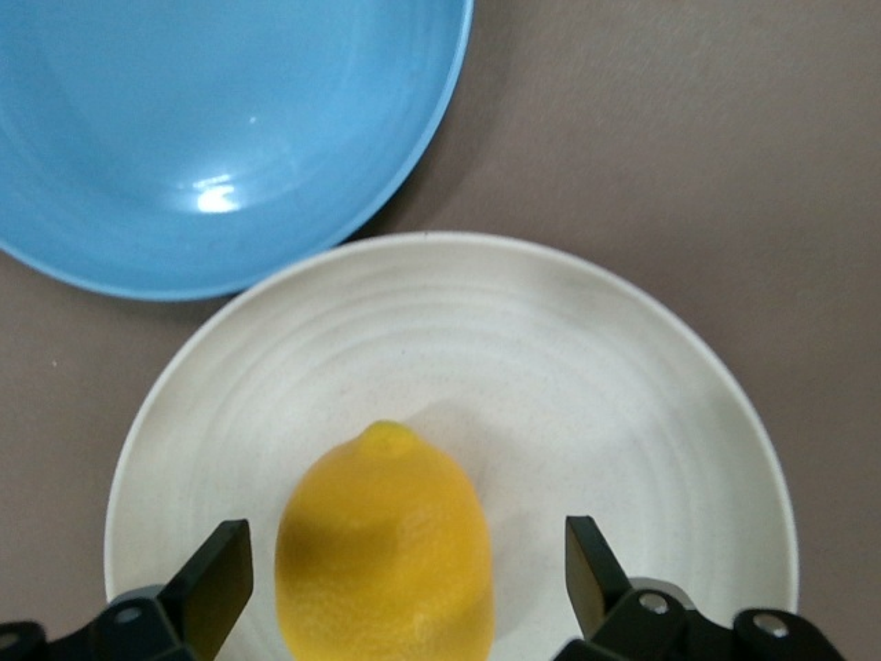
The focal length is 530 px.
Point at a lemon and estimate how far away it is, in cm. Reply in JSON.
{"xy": [386, 559], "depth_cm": 13.6}
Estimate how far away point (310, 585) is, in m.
0.139
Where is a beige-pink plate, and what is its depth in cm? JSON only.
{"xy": [578, 358], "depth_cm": 17.2}
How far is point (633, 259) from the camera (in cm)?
18.6
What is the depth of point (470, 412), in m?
0.184
